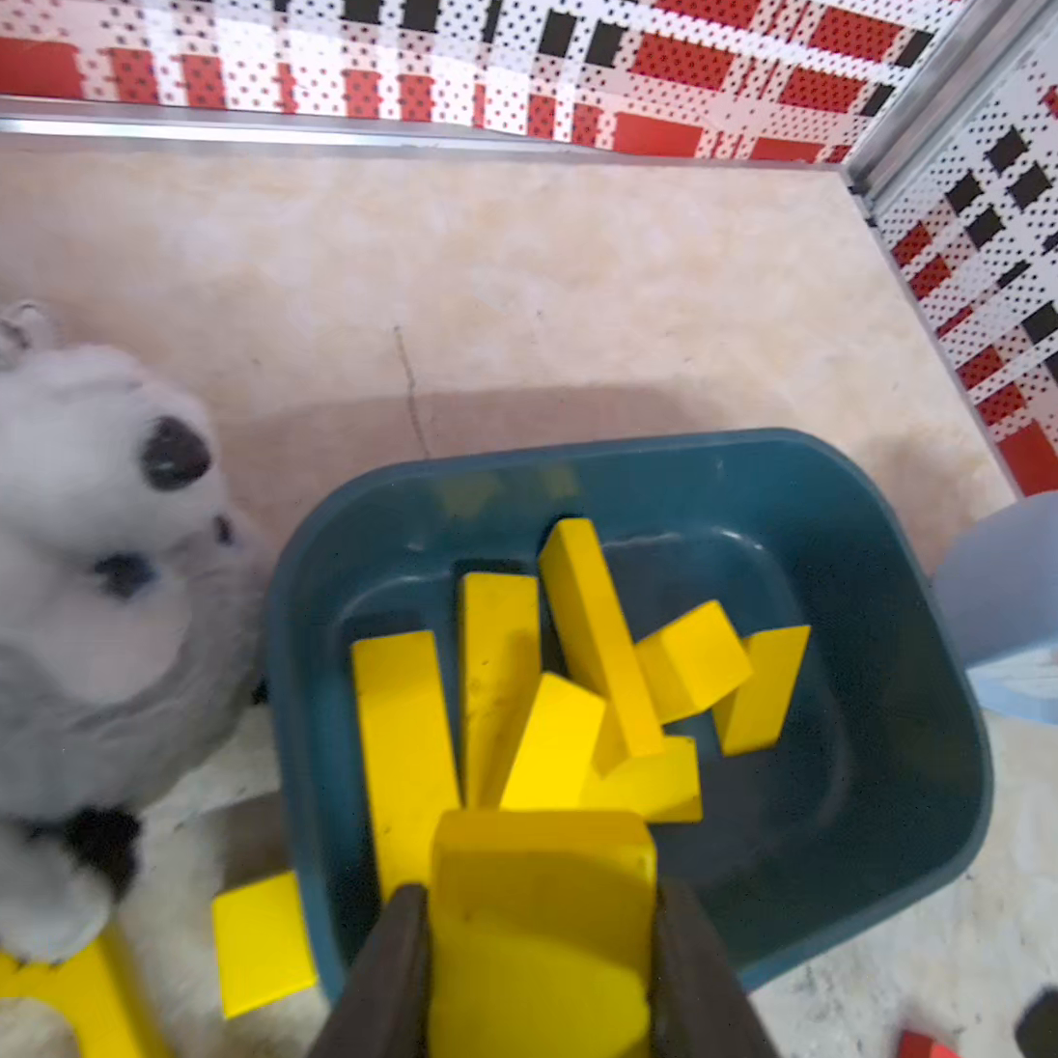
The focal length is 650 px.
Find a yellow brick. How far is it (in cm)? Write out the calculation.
Position in the image: (542, 880)
Endpoints: (431, 972), (649, 975)
Span in pixels = sqrt((649 - 431)^2 + (975 - 972)^2) = 218 px
Actual span ≈ 2.6 cm
Distance = focal length * actual span / span in pixels = 650 * 2.6 / 218 = 7.8 cm
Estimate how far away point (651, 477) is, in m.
0.26
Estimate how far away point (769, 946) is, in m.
0.20
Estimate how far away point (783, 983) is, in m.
0.26
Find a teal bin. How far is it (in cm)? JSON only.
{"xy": [846, 820], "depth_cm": 27.7}
